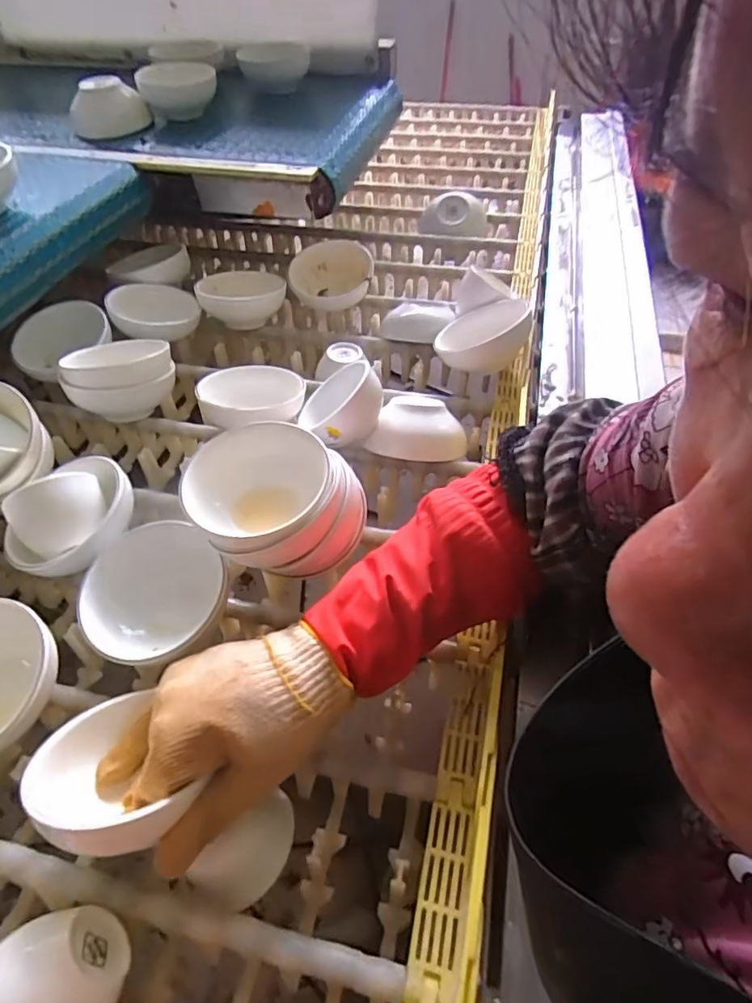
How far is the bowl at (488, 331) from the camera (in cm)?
63.3
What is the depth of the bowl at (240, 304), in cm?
73.7
